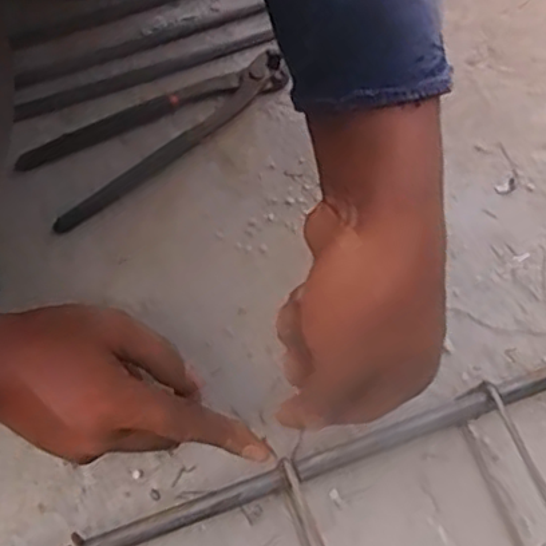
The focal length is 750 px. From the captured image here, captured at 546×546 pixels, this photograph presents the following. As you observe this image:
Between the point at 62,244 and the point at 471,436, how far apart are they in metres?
0.316

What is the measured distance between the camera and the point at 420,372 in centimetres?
36.6

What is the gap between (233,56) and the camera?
0.627 metres

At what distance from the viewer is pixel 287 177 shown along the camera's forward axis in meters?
0.578

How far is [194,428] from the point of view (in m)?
0.423

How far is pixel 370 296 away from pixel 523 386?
0.196 m

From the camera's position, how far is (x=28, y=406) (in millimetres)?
420

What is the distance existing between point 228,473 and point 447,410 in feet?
0.484

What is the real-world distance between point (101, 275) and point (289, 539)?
22.3 centimetres

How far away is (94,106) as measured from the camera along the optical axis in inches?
23.45

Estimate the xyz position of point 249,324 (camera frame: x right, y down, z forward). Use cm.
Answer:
(-1.8, 3.6, 53.9)

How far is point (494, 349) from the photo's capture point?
541 mm

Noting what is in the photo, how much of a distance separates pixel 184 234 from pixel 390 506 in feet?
0.776

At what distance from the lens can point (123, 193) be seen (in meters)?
0.570

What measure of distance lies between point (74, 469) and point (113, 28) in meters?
0.368

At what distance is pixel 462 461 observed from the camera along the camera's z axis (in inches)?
20.17

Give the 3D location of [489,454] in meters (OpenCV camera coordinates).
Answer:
(0.140, 0.119, 0.514)

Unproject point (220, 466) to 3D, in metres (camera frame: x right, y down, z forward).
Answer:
(-0.036, 0.128, 0.500)
